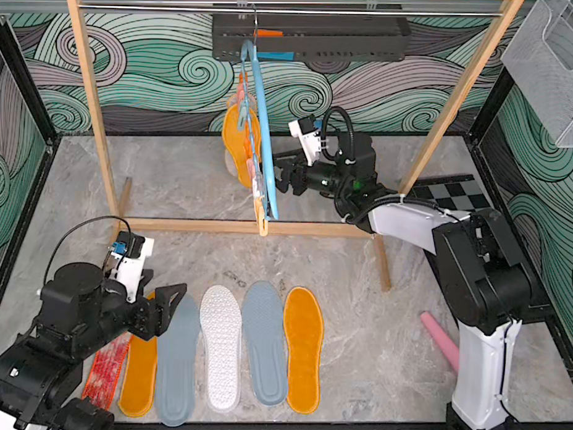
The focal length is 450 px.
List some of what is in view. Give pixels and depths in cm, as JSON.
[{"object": "white insole", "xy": [221, 319], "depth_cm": 89.7}]
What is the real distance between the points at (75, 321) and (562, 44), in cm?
104.5
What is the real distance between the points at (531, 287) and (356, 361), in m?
0.399
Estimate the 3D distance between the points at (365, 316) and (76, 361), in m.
0.594
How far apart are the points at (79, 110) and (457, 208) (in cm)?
98.7
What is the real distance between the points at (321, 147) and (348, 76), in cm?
37.9
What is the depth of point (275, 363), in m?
0.843
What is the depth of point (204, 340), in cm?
87.5
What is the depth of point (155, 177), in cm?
115.3
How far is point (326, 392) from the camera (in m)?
0.823
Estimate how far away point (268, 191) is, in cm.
57.9
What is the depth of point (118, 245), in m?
0.602
